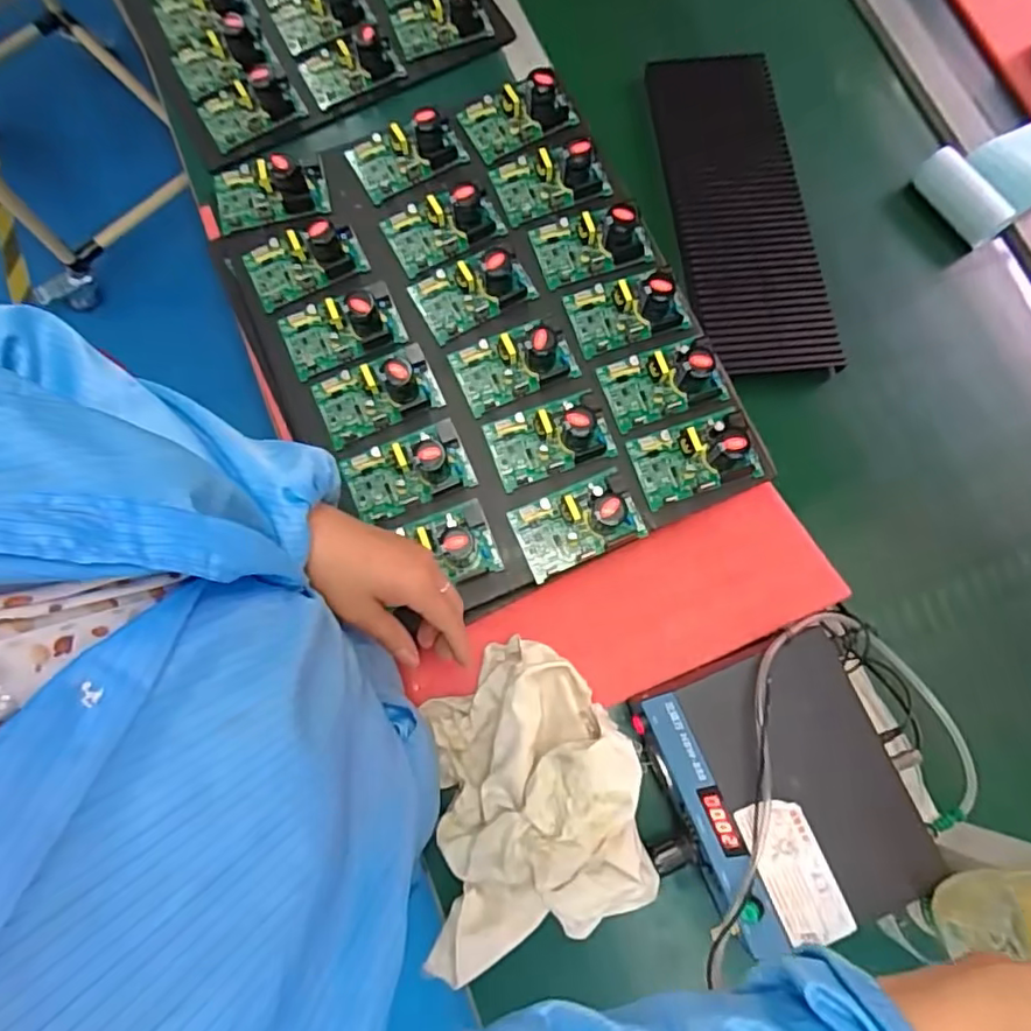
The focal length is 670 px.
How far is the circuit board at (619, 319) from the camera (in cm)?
63.7
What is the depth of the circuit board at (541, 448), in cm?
60.6
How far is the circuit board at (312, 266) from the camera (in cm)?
65.3
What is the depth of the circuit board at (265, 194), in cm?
66.4
